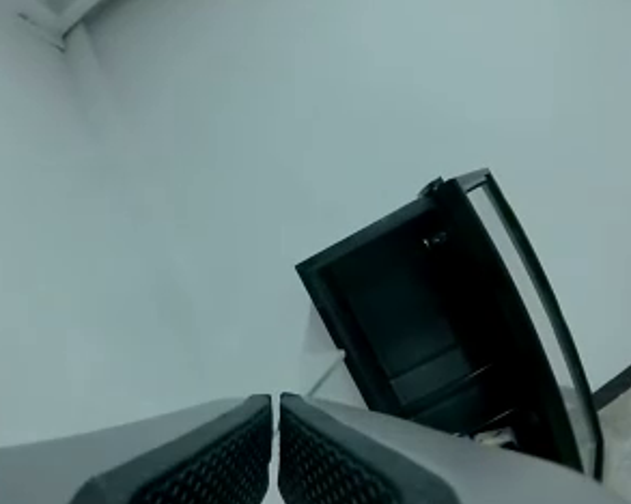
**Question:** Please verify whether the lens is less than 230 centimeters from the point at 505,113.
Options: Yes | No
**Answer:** Yes

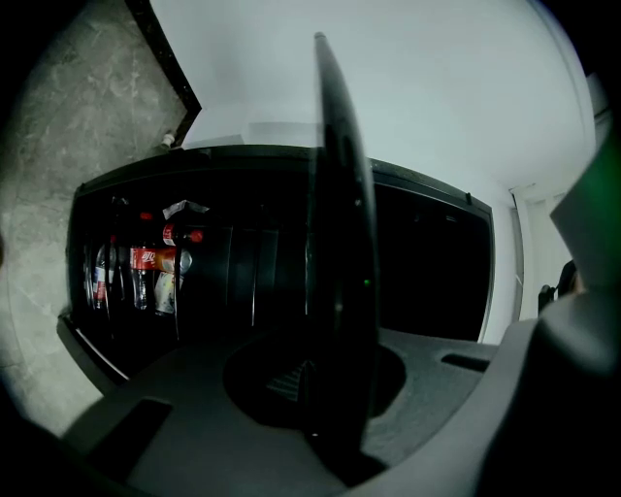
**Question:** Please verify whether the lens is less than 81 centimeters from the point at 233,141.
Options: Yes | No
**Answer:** Yes

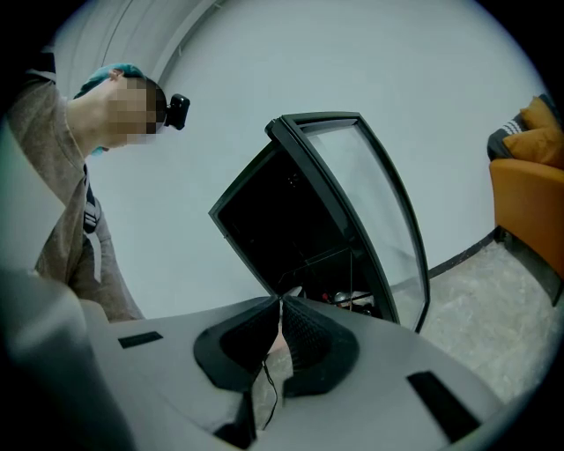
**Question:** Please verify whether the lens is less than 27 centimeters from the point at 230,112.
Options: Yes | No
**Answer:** No

